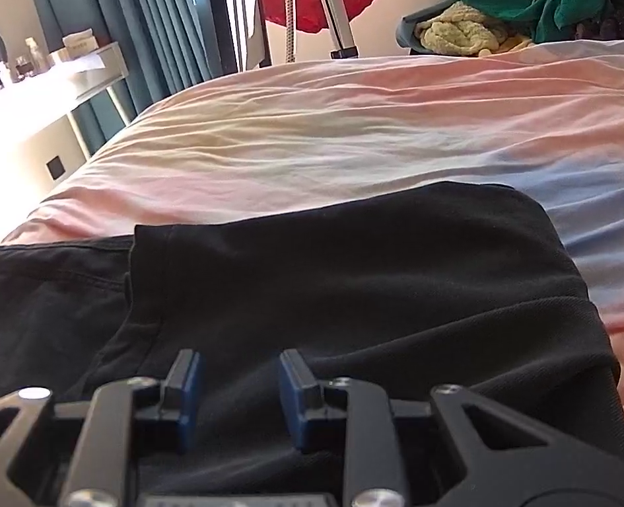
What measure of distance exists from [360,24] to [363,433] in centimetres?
199.1

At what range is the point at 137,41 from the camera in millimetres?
1979

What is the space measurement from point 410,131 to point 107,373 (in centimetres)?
44.9

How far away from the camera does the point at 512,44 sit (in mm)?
1396

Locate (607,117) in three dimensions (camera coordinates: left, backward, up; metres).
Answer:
(-0.363, -0.502, 0.158)

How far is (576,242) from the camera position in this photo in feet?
1.080

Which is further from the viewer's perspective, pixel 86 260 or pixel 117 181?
pixel 117 181

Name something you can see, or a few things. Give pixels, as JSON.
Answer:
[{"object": "trousers", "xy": [294, 285]}]

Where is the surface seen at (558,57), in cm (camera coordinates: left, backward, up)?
(-38.1, -63.4, 28.6)

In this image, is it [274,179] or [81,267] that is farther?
[274,179]

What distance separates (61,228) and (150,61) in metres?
1.766

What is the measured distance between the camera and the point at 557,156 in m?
0.460

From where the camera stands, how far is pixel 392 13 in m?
1.803

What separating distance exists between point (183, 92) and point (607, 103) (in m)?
0.694

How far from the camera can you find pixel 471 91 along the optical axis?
62.0 centimetres

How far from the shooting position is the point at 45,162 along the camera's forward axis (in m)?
2.013

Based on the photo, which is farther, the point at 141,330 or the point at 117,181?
the point at 117,181

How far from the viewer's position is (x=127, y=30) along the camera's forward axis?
6.438 feet
